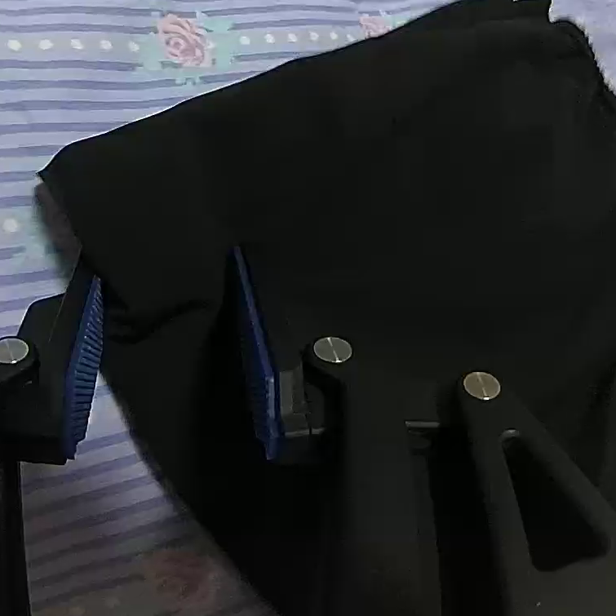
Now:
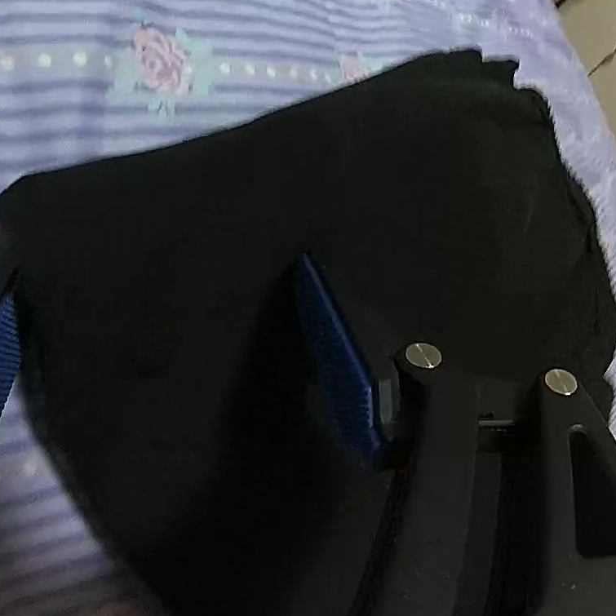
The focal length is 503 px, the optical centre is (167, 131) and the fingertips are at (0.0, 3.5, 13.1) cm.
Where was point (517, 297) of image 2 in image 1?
[561, 231]
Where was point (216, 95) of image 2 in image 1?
[238, 63]
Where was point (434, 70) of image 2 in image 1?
[457, 16]
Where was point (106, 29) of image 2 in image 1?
[128, 20]
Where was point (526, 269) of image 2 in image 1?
[568, 201]
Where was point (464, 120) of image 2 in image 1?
[492, 61]
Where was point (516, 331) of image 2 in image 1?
[569, 271]
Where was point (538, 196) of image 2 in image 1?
[581, 129]
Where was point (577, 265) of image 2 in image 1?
out of view
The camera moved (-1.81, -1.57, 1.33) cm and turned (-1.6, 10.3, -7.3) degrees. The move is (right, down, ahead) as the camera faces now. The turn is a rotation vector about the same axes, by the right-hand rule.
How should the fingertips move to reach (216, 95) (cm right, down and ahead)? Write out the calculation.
Same point in image 1: (238, 63)
Lens distortion: small
With the camera's turn undone = (238, 63) rotated by (1.6, -10.3, 7.3) degrees = (156, 53)
Parallax in x = 156 - 216 = -60 px
Pixels from centre = 156 - 167 = -11 px
Depth = (focal length * move right - pixels from centre * move ahead) / parallax = (503 * (-1.81) - (-11) * 1.33) / (-60) = (-910.43 - (-14.63)) / (-60) = -895.8 / (-60) = 14.9 cm
Right of the camera = (x - centre x) * depth / focal length = (216 - 167) * 14.9 / 503 = 1.5 cm
Down from the camera = (y - centre y) * depth / focal length = (95 - 131) * 14.9 / 503 = -1.1 cm
Offset = (right, down, depth) - fingertips = (1.5, -1.1, 14.9) - (0.0, 3.5, 13.1) = (1.5, -4.6, 1.8) cm
If I closed now, would that point be between the fingertips? no
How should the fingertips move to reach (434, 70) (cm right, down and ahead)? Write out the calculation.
Same point in image 1: (457, 16)
Lens distortion: too large to triangulate
Depth by eye ~ 18.5 cm
Right of the camera ~ 11.0 cm
Down from the camera ~ -2.5 cm
Offset = (right, down, depth) - fingertips = (11.0, -2.5, 18.5) - (0.0, 3.5, 13.1) = (11.0, -6.0, 5.4) cm
If I closed now, would that point be between the fingertips? no
